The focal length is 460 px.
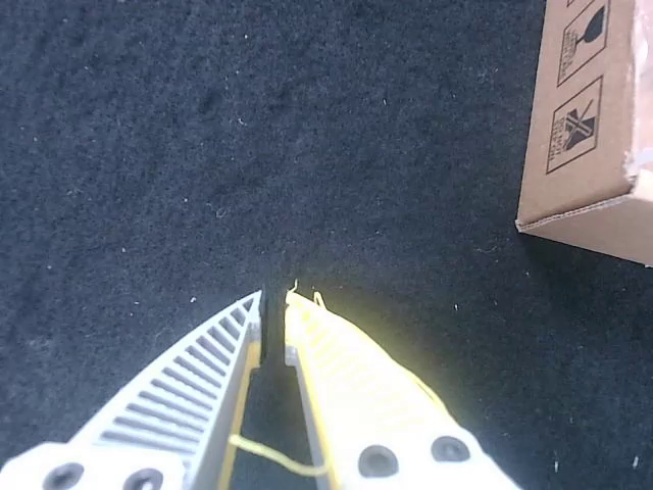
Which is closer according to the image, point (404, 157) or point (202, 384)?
point (202, 384)

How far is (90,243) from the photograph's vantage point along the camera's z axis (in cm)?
17.7

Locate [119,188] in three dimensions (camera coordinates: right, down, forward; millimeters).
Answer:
(-76, -20, 182)

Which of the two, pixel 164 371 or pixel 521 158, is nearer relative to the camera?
pixel 164 371

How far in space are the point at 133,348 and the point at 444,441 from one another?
0.123m

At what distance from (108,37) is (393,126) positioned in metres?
0.126

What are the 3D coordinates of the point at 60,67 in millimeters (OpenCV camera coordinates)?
(-106, -71, 194)

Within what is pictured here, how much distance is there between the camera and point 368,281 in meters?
0.174

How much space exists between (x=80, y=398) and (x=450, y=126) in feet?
0.571

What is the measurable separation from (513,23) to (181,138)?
6.03 inches

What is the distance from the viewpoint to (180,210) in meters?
0.180

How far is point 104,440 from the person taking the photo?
0.084 meters

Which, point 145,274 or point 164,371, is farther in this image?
point 145,274

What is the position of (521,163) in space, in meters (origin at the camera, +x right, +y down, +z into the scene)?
(0.084, -0.031, 0.188)

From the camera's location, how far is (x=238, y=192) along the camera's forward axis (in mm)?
182

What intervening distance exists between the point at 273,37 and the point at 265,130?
43 millimetres

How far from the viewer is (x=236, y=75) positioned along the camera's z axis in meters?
0.195

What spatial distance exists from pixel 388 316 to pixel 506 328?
44 millimetres

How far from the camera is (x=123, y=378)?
0.542ft

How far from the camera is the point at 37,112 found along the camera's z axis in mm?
189

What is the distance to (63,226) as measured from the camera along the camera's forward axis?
178 mm
